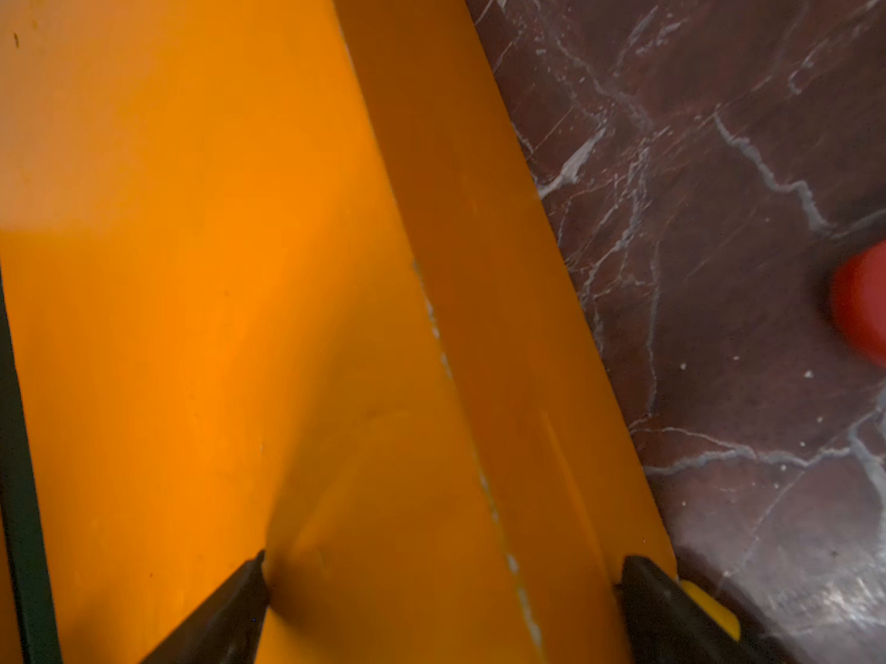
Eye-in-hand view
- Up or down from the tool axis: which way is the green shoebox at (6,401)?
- Go down.
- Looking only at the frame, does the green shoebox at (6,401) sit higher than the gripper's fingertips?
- Yes.
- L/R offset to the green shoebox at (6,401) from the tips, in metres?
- 0.278 m to the left, approximately.
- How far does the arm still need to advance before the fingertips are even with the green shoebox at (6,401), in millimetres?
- Looks like 148 mm.
